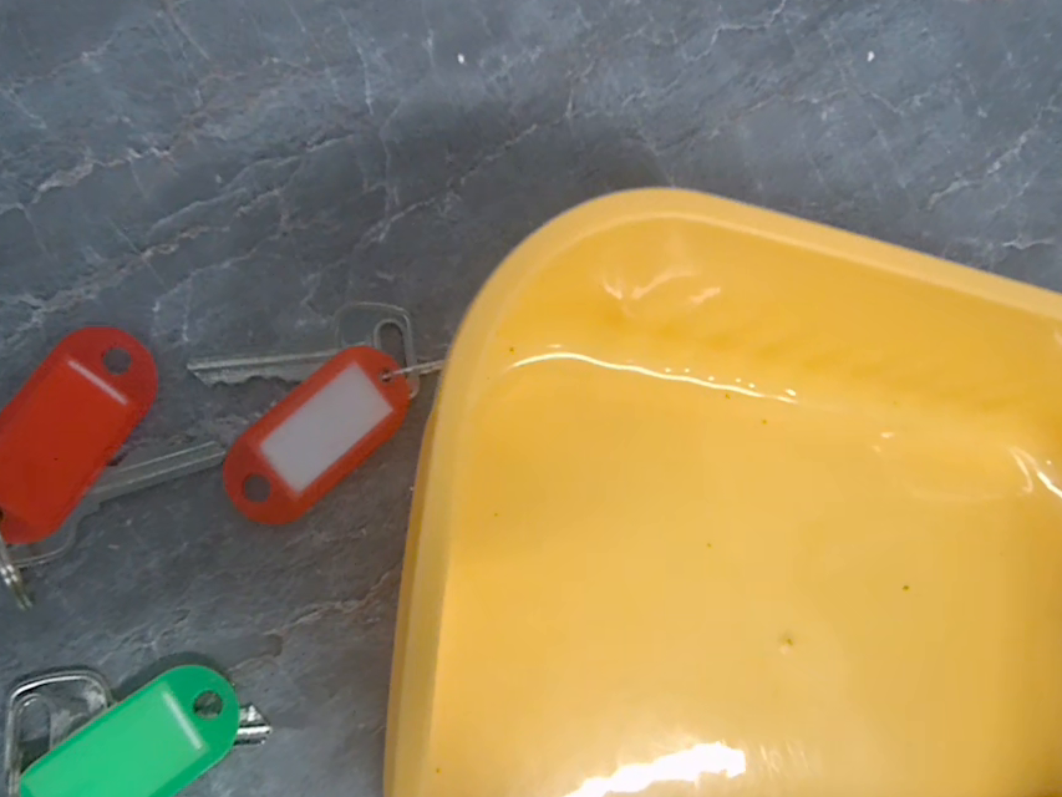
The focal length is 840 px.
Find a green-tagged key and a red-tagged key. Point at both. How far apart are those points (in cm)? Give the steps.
Green-tagged key: at (103, 755), depth ≈ 17.6 cm
Red-tagged key: at (336, 417), depth ≈ 19.9 cm
Difference across the image ≈ 8.1 cm
Depth difference = 19.9 - 17.6 = 2.3 cm
Total distance = √(difference across the image² + depth difference²) = √(8.1² + 2.3²) = 8.4 cm
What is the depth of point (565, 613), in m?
0.21
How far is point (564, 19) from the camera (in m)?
0.23
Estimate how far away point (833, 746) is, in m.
0.24
